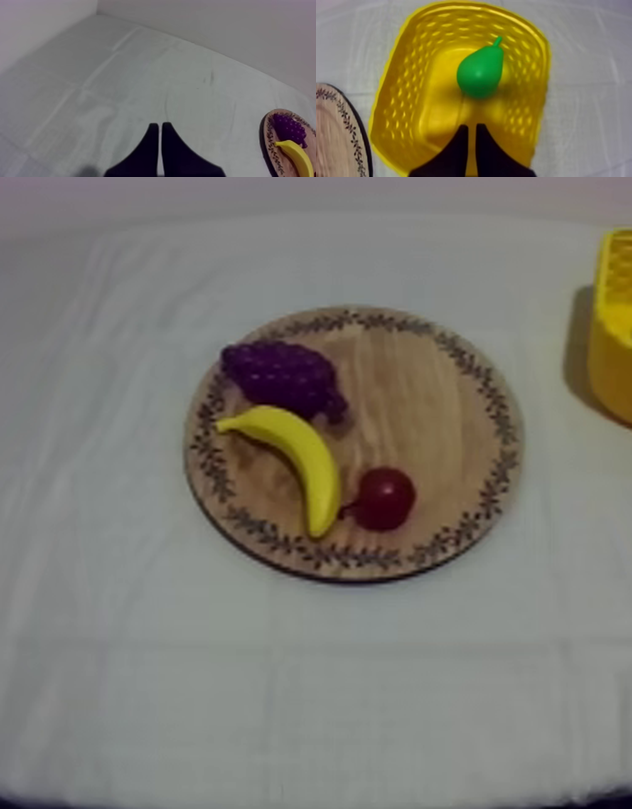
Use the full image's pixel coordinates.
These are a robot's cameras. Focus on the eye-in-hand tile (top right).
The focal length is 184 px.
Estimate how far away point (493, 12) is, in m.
0.217
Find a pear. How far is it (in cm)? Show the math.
Location: (481, 73)
Edges: (460, 87), (503, 60)
Apparent span = √((503 - 460)² + (87 - 60)²) = 51 px
Real span ≈ 7.1 cm
Depth = focal length · real span / apparent span = 184 · 7.1 / 51 = 25.6 cm
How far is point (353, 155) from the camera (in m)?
0.249
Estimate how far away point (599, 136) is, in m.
0.285
